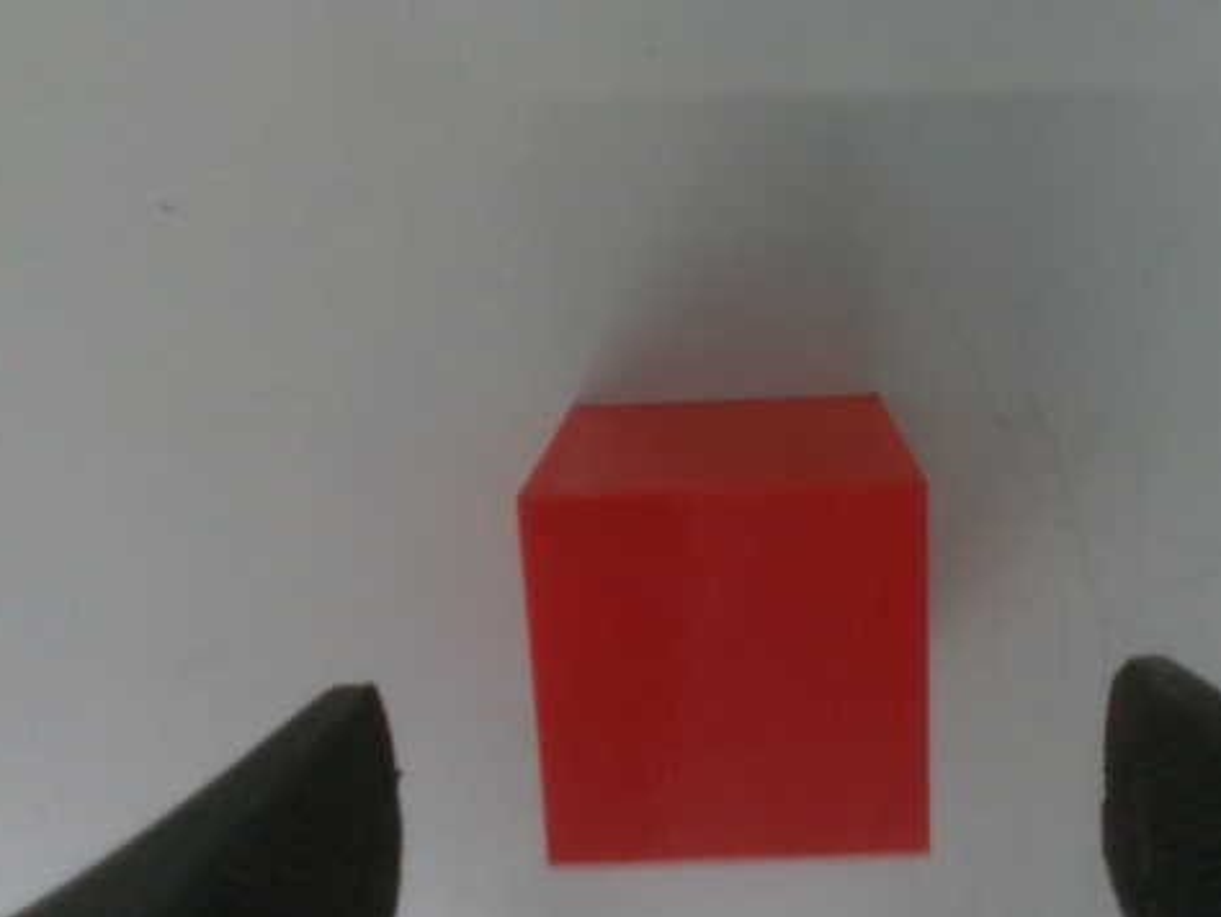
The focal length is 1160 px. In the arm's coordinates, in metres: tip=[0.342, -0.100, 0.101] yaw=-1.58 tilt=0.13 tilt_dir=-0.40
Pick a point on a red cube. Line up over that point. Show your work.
Red cube: pixel (725, 632)
Where the gripper would land: (745, 663)
Error right in the image ≈ -0.002 m
Error up in the image ≈ 0.004 m
Image right, in the arm's axes = (cos(yaw), sin(yaw)) = (cos(-1.58), sin(-1.58)) = (-0.009, -1.000)
Image up, in the arm's axes = (-sin(yaw), cos(yaw)) = (1.000, -0.009)
Move = error right × image right + error up × image up = -0.002 × (-0.009, -1.000) + 0.004 × (1.000, -0.009) = (0.004, 0.002) m
New position = tip + move = (0.342, -0.100) + (0.004, 0.002) = (0.346, -0.098) m
Length of the move = √(0.004² + 0.002²) = 0.004 m
Lined up before the move (within 0.02 m)? 0.004 < 0.02, so yes
